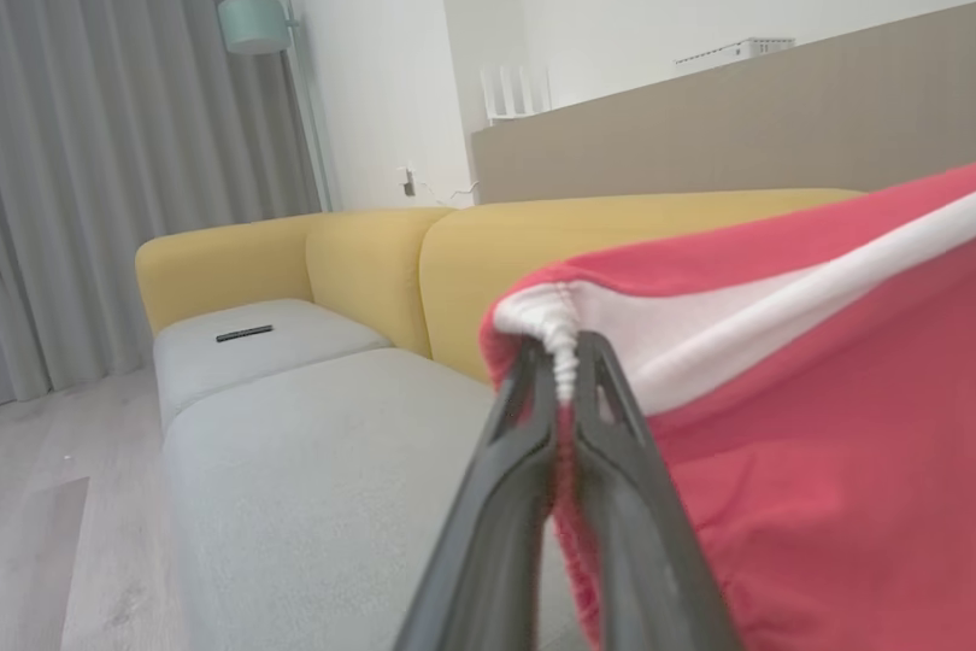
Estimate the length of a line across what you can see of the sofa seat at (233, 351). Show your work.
True size: about 55.1 cm
Edge pixels: (157, 380), (337, 313)
Size in the image = sqrt((337 - 157)^2 + (380 - 313)^2) = 192 px
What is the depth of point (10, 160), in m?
2.58
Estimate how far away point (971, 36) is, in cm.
70.9
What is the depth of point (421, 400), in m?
1.06
